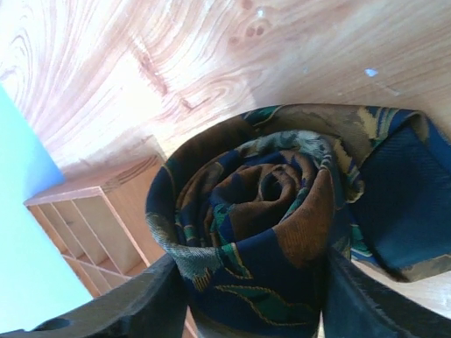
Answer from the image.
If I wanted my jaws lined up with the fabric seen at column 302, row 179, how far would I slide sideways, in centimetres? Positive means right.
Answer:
1.6
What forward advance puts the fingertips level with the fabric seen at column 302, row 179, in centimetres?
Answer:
0.7
